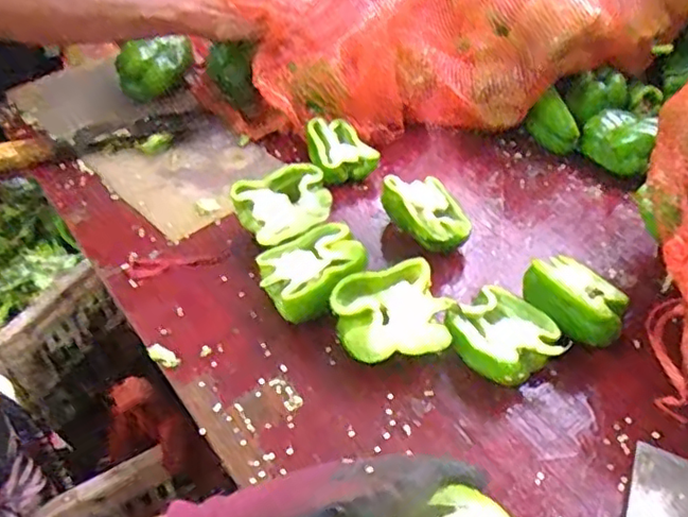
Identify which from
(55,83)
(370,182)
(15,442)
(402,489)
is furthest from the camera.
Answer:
(55,83)

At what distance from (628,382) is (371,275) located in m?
0.24

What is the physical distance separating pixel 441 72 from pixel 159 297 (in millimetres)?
449

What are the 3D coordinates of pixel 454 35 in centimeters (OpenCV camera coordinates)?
(15.5, -31.2, 90.1)

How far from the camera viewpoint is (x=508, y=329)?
0.56 metres

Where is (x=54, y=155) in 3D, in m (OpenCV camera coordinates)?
(-0.421, -0.150, 0.967)

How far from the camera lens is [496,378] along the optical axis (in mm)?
537

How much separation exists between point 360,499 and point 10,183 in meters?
0.95

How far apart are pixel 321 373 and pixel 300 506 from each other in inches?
9.88

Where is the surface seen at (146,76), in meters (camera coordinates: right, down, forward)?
(-0.315, -0.290, 1.054)

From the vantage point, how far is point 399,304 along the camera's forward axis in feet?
1.86

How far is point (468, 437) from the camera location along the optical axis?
525 millimetres

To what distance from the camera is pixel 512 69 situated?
78.4cm

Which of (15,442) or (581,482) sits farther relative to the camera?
(15,442)

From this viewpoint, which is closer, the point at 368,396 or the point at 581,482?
the point at 581,482

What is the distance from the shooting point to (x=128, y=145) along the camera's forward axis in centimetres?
95.0

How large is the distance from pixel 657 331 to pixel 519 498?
20.3 cm

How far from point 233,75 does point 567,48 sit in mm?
465

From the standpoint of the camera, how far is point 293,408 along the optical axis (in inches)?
21.87

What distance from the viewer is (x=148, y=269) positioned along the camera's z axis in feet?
2.33

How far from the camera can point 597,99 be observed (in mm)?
824

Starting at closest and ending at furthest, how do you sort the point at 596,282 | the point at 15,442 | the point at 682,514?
the point at 682,514 < the point at 15,442 < the point at 596,282

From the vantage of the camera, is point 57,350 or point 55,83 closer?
point 57,350
